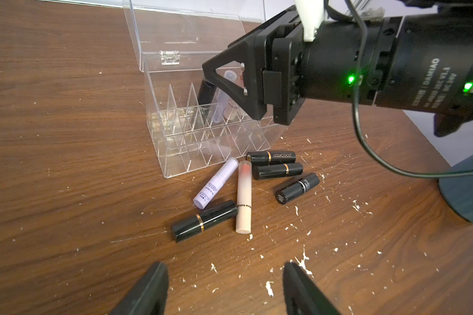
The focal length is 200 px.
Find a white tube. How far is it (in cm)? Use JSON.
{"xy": [203, 198], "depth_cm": 24.1}
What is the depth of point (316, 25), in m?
0.143
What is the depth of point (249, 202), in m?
0.256
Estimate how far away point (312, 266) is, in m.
0.258
